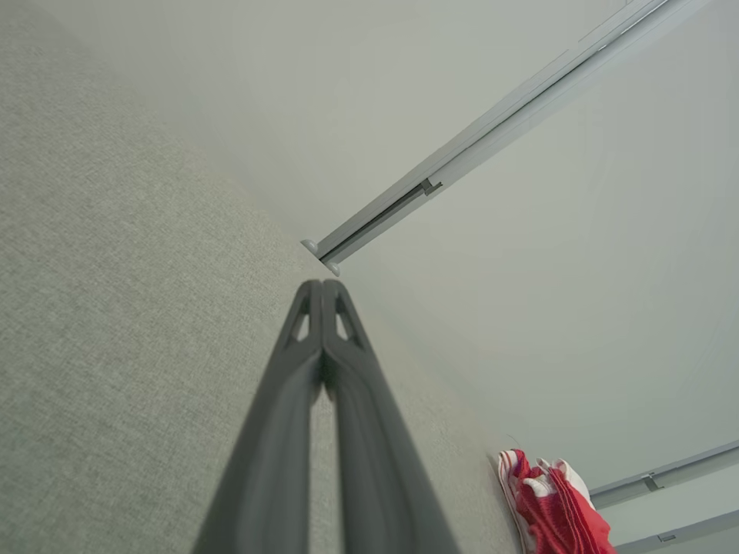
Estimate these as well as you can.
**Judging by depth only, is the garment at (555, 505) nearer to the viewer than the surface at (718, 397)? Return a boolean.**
True

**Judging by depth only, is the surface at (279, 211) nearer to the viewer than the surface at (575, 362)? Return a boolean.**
True

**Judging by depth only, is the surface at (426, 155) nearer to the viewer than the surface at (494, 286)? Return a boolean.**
True

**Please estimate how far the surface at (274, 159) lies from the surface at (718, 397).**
115.7 centimeters

